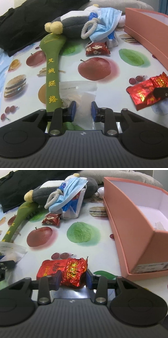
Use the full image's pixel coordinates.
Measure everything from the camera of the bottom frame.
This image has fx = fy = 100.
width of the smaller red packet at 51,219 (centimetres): 4
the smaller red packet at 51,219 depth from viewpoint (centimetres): 29
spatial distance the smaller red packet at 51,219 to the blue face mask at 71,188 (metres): 0.12
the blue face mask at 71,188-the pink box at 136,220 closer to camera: pink box
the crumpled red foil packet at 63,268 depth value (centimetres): 14
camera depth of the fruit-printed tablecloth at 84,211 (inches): 13
